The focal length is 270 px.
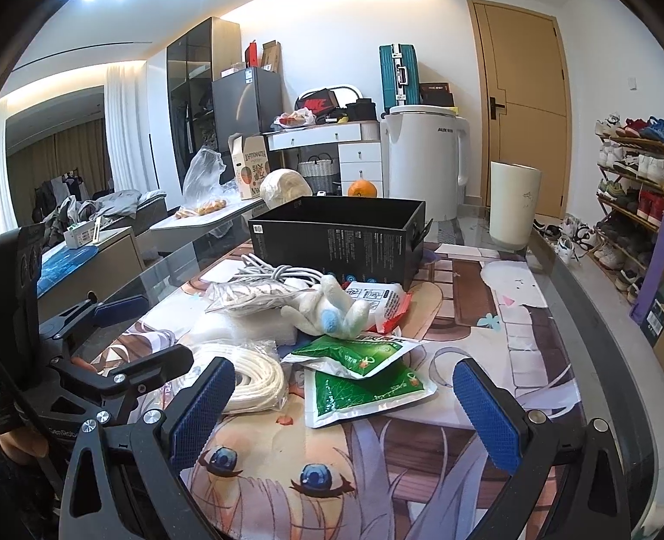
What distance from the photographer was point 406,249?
0.725 feet

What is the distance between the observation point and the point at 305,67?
202.7 cm

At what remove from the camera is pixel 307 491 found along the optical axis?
0.330 ft

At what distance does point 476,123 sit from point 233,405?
2518 millimetres

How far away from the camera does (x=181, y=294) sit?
300 mm

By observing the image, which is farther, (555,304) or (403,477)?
(555,304)

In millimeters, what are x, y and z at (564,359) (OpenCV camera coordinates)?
(191, 70, 145)

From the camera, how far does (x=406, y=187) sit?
18.54 inches

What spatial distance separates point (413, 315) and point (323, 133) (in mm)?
2040

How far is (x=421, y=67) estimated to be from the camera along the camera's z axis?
1709 mm

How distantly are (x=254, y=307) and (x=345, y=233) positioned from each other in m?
0.102

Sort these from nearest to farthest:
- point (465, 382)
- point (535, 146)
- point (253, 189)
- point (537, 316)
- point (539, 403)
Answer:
point (465, 382), point (539, 403), point (537, 316), point (253, 189), point (535, 146)

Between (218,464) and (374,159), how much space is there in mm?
2063

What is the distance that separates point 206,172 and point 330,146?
1335 millimetres

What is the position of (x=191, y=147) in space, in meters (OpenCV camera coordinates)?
(-1.565, -1.378, 2.420)

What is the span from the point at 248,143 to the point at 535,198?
1.260m

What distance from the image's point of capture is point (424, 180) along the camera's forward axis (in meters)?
0.445

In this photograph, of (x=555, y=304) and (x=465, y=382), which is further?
(x=555, y=304)

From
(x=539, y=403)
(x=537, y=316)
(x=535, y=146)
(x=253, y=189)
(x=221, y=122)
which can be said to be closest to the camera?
(x=539, y=403)

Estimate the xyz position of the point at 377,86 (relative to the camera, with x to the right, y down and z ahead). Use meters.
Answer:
(0.379, -1.649, 1.925)

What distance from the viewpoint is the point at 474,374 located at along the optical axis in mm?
86

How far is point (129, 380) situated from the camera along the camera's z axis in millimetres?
95

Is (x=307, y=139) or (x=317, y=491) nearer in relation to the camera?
(x=317, y=491)
